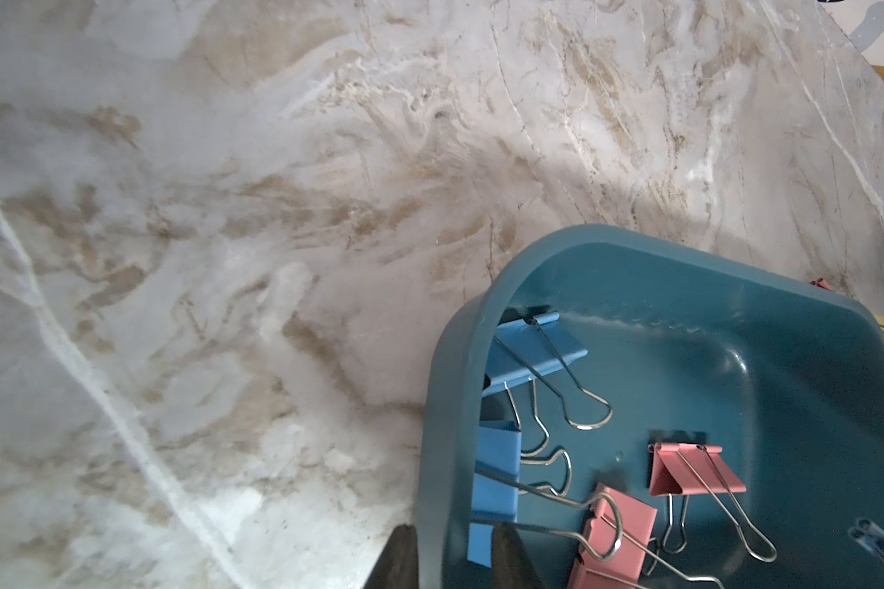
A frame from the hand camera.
What's the left-right and up-down distance between where the gripper is pointing and the blue clip @ <507, 373> in cm?
Answer:
2.1 right / 0.5 up
Left or right: which way must the jaws travel to line up with the dark teal storage box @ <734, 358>?
Answer:
right
In the left-right direction, how far is the pink binder clip @ <690, 470> from the fingers in cm?
Answer:
12.9 right
I need the approach-axis distance from the fingertips to the dark teal storage box. Use cm. Just the number.
Answer:
13.3
